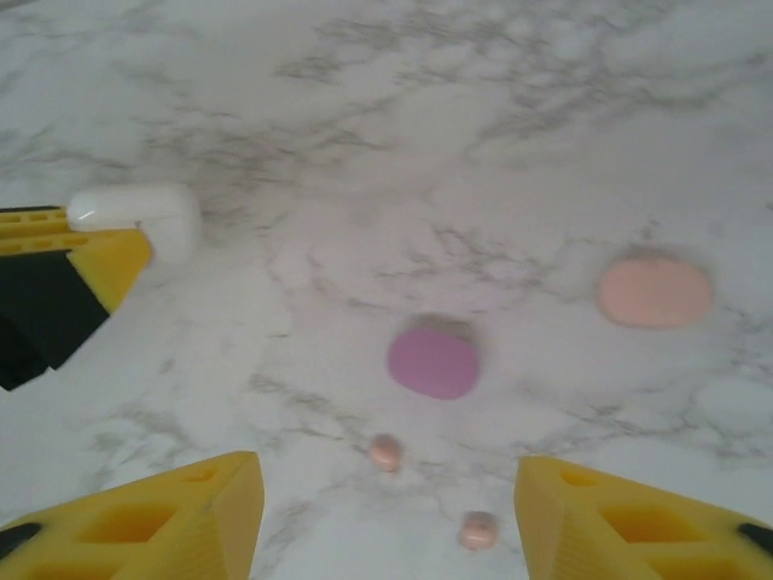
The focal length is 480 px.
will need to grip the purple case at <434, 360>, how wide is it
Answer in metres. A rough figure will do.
0.06 metres.
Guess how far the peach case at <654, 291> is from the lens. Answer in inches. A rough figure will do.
11 inches.
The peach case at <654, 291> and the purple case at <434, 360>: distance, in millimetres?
137 millimetres.
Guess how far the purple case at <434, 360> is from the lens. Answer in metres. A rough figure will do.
0.31 metres.
